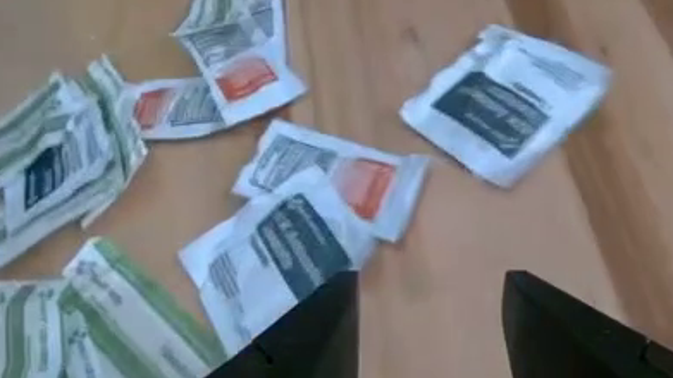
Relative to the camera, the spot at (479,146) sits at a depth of 7.0 inches.
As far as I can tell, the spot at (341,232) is 6.9 inches from the camera.
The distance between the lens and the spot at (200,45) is 9.4 inches.
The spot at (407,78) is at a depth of 8.0 inches.
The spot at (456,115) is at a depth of 7.3 inches.
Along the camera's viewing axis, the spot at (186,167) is 8.3 inches out.
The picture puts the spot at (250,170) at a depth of 7.8 inches.
